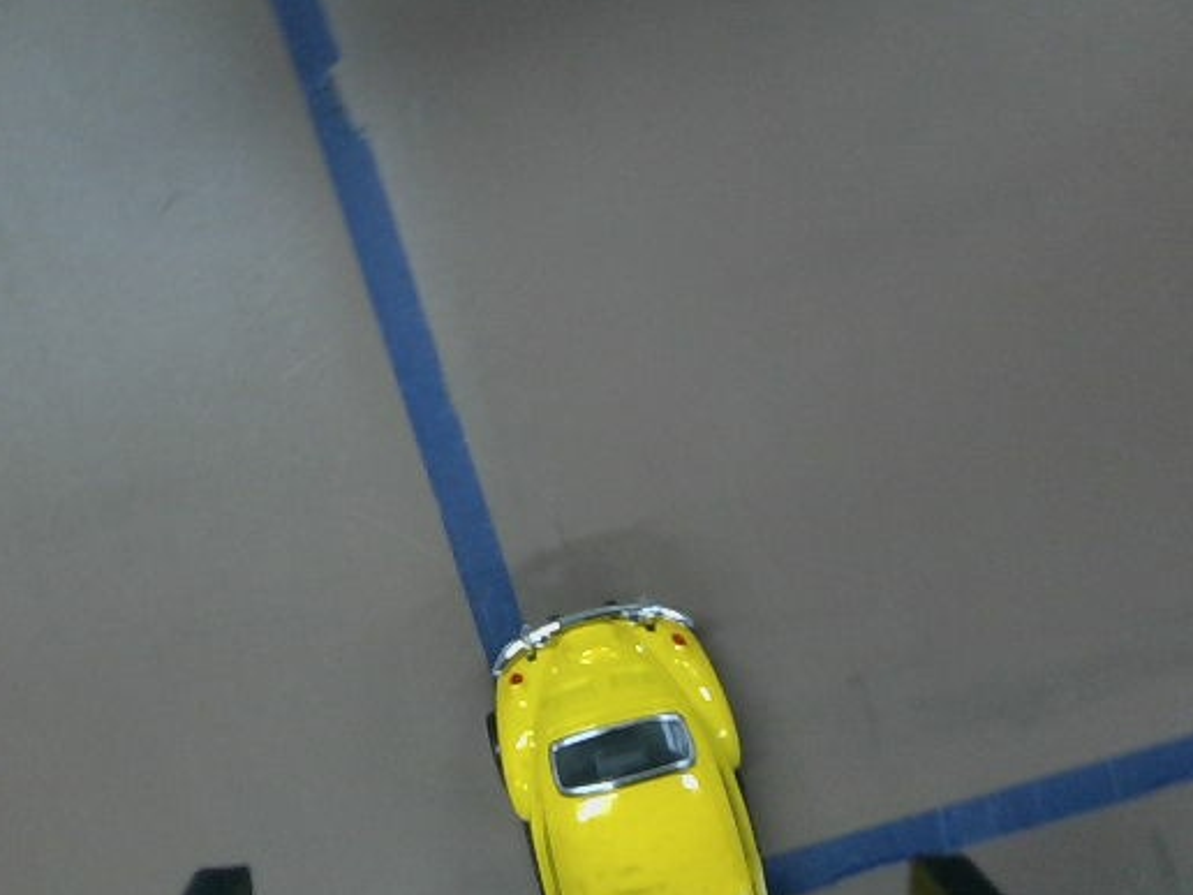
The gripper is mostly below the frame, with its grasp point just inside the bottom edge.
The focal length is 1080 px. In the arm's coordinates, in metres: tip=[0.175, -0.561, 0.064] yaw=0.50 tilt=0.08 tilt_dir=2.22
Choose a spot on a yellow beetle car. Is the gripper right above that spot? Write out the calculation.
Yellow beetle car: pixel (616, 745)
Spot straight below the gripper: (561, 800)
Gap right in the image ≈ 0.010 m
Gap up in the image ≈ 0.009 m
Image right, in the arm's axes = (cos(yaw), sin(yaw)) = (cos(0.50), sin(0.50)) = (0.878, 0.479)
Image up, in the arm's axes = (-sin(yaw), cos(yaw)) = (-0.479, 0.878)
Move = gap right · image right + gap up · image up = 0.010 · (0.878, 0.479) + 0.009 · (-0.479, 0.878) = (0.004, 0.013) m
New position = tip + move = (0.175, -0.561) + (0.004, 0.013) = (0.179, -0.548) m
Length of the move = √(0.004² + 0.013²) = 0.014 m
Lined up (within 0.02 m)? 0.014 < 0.02, so yes
